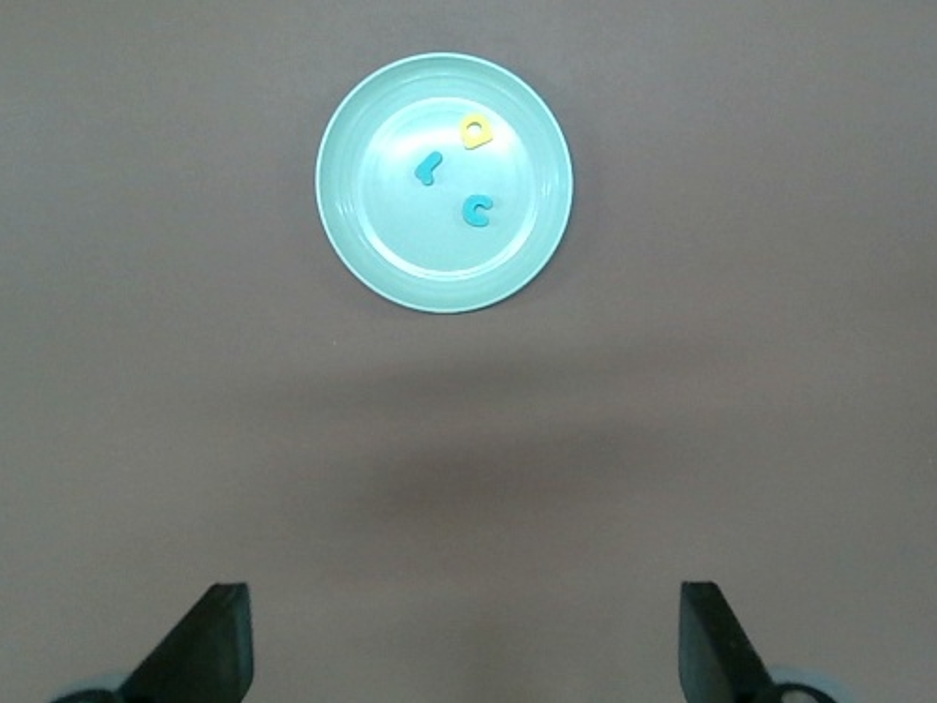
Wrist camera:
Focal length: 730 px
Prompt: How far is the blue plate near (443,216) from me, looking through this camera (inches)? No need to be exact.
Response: 23 in

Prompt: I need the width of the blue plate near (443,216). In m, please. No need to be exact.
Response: 0.20 m

